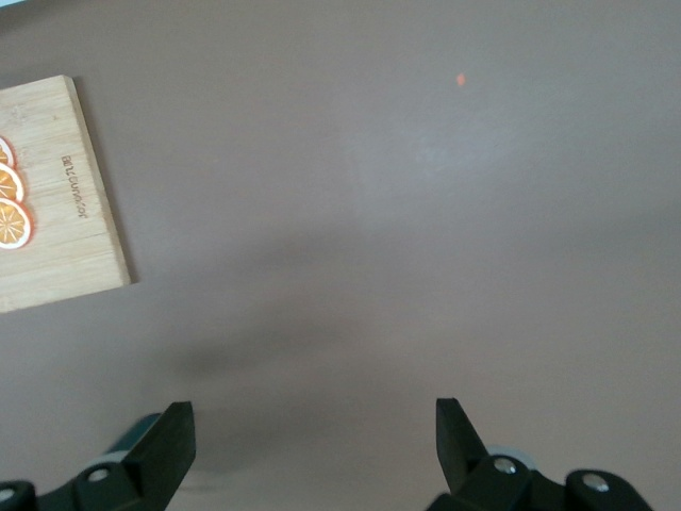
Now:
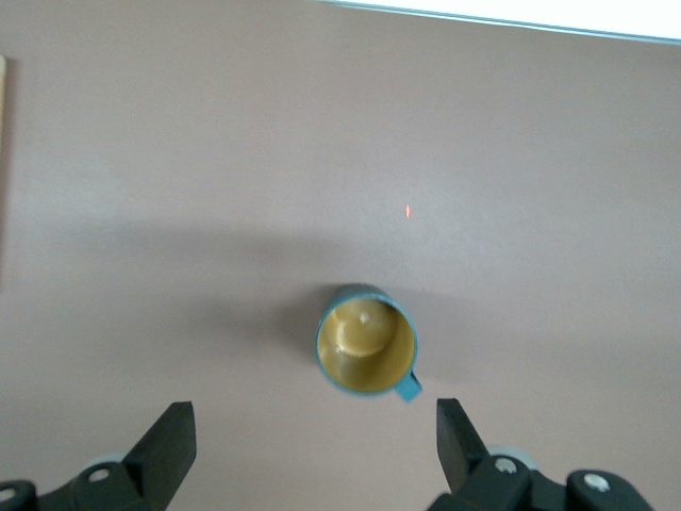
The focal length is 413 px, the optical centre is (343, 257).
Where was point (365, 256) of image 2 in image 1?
[436, 133]
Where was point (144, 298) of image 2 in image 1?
[259, 241]
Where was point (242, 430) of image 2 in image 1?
[381, 324]
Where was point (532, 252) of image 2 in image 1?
[587, 74]
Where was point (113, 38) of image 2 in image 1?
[151, 26]
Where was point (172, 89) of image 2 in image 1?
[217, 51]
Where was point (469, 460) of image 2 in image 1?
on the gripper
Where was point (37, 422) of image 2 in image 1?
[211, 375]
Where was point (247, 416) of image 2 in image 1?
[382, 310]
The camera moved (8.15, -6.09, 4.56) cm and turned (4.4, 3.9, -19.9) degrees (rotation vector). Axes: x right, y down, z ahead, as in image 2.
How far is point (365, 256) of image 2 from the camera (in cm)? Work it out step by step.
Match in image 1: (436, 133)
Lens distortion: small
With the camera's turn undone = (436, 133) rotated by (-4.4, -3.9, 19.9) degrees = (436, 201)
Disparity in x = 436 - 365 = 71 px
Pixels from centre = 436 - 343 = 93 px
Depth = (focal length · move right - pixels from centre · move ahead) / disparity = (413 · 8.15 - 93 · 4.56) / 71 = (3365.95 - 424.08) / 71 = 2941.87 / 71 = 41.4 cm
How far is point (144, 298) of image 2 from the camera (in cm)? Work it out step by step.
Match in image 1: (259, 241)
Lens distortion: small
With the camera's turn undone = (259, 241) rotated by (-4.4, -3.9, 19.9) degrees = (235, 239)
Disparity in x = 235 - 144 = 91 px
Pixels from centre = 235 - 343 = -108 px
Depth = (focal length · move right - pixels from centre · move ahead) / disparity = (413 · 8.15 - (-108) · 4.56) / 91 = (3365.95 - (-492.48)) / 91 = 3858.43 / 91 = 42.4 cm
